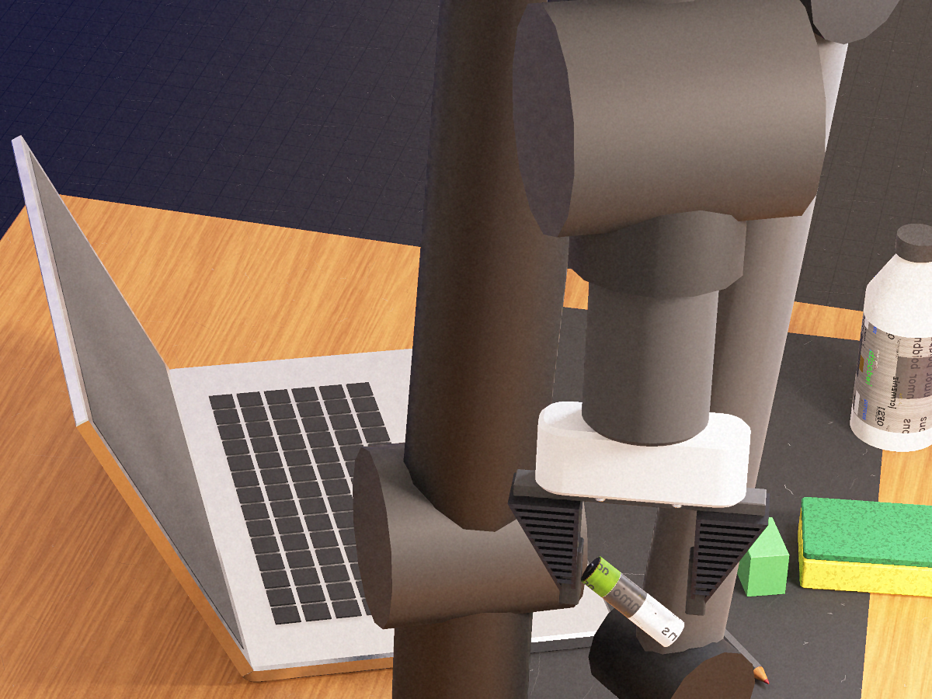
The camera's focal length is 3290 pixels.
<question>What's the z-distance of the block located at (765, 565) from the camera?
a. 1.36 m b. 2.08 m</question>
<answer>b.</answer>
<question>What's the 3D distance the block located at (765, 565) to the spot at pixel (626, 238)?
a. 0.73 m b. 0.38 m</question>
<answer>a.</answer>
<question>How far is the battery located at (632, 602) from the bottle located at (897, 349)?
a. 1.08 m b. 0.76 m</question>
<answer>b.</answer>
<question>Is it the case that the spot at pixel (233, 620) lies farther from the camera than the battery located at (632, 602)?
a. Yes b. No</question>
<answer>a.</answer>
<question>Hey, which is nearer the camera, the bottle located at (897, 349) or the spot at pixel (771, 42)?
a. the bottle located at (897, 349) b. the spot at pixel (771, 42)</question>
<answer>b.</answer>
